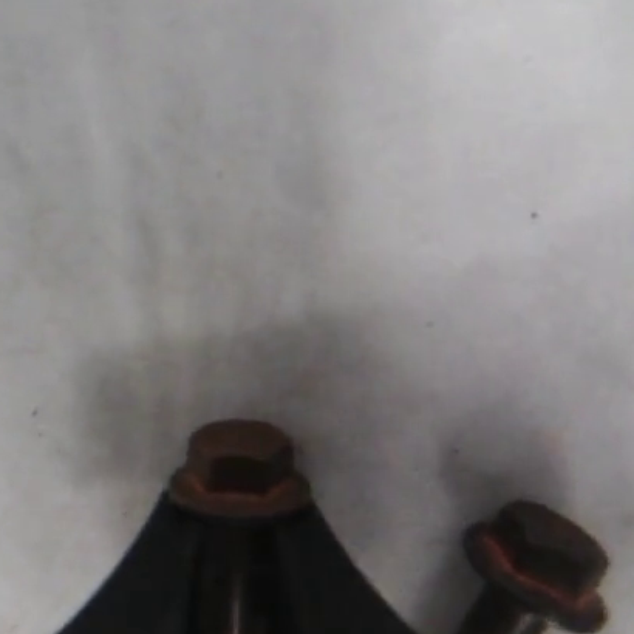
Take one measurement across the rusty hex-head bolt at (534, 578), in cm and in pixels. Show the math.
Physical size: about 2.7 cm
Endpoints: (459, 629), (594, 538)
Size in pixels = sqrt((594 - 459)^2 + (629 - 538)^2) = 163 px
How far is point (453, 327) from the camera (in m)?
0.120
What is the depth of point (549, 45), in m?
0.106
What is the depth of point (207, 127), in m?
0.118
